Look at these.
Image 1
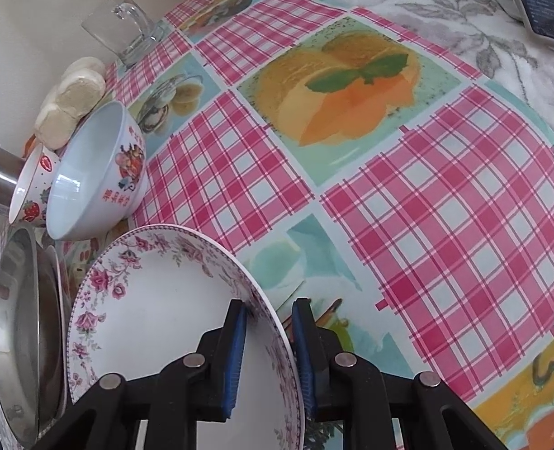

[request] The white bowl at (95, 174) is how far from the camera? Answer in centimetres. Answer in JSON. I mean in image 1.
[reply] {"estimate_cm": 20.1}
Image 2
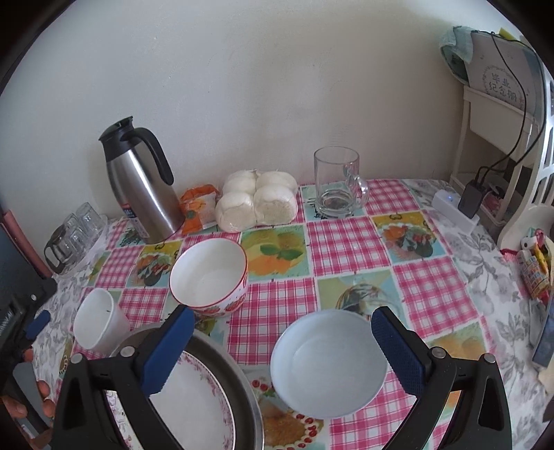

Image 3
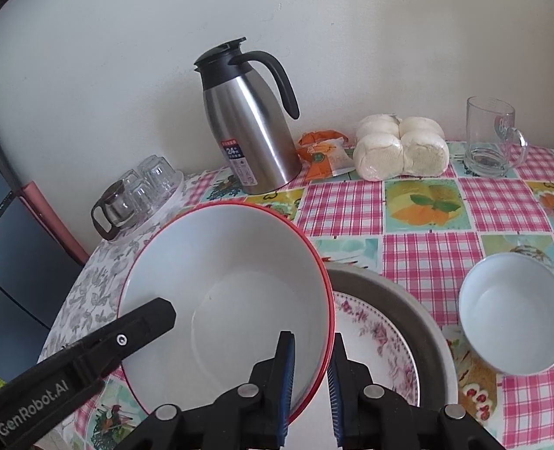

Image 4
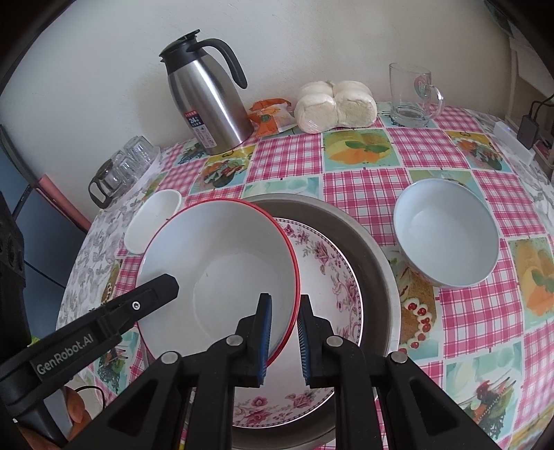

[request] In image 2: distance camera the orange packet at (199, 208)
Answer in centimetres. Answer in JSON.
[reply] {"estimate_cm": 40.3}
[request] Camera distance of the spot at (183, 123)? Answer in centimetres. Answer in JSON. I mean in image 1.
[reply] {"estimate_cm": 20.9}
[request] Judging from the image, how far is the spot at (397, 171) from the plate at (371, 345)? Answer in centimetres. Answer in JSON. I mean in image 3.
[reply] {"estimate_cm": 27.7}
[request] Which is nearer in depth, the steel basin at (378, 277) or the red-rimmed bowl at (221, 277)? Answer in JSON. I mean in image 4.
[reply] {"estimate": "steel basin"}
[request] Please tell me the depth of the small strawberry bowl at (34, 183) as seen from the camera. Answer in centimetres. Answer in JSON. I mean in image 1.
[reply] {"estimate_cm": 22.0}
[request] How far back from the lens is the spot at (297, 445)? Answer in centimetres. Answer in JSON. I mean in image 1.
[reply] {"estimate_cm": 7.8}
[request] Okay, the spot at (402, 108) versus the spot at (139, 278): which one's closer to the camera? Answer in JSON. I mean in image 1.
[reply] {"estimate": "spot at (402, 108)"}
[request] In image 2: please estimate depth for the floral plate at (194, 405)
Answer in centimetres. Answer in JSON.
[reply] {"estimate_cm": 18.1}
